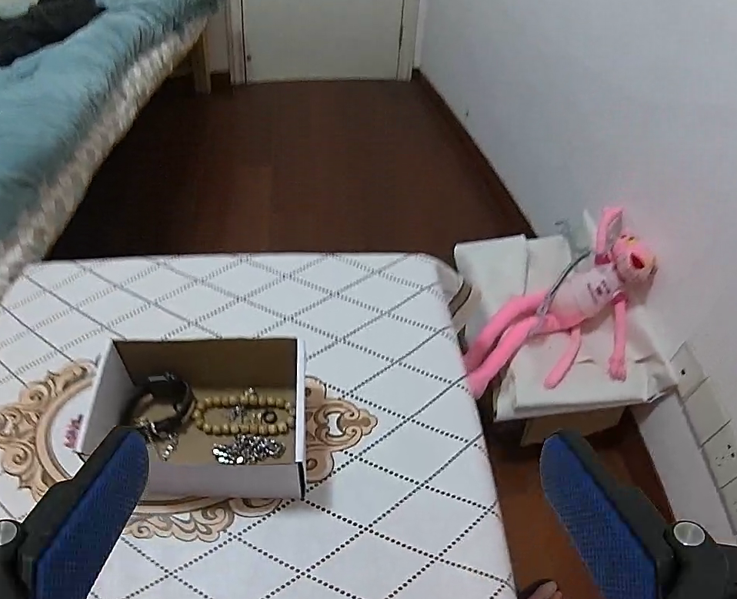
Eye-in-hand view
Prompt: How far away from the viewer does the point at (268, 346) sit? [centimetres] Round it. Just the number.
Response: 40

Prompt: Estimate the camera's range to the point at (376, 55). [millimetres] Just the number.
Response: 2188

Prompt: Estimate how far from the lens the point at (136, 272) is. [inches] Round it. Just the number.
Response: 21

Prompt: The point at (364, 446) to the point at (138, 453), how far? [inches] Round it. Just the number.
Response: 13

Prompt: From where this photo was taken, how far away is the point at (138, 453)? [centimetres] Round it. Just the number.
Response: 10

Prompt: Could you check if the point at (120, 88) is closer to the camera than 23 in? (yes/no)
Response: No.

